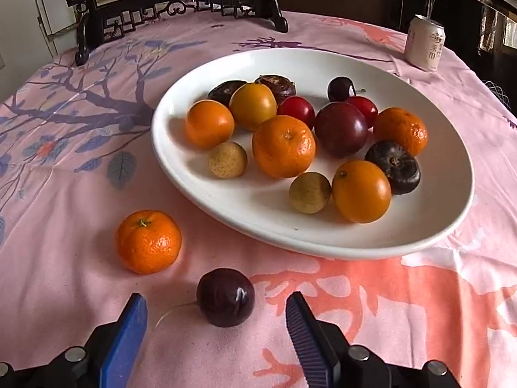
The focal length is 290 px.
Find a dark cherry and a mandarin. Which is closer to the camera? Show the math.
Dark cherry: at (224, 303), depth ≈ 12.3 cm
Mandarin: at (148, 241), depth ≈ 14.3 cm
Depths: 12.3 < 14.3
Closer: dark cherry
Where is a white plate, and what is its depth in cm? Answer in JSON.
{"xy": [315, 248], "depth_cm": 12.2}
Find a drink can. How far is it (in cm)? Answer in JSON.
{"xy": [426, 42], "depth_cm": 28.2}
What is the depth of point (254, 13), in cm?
44.7
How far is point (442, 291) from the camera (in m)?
0.132
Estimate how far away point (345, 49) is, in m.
0.344
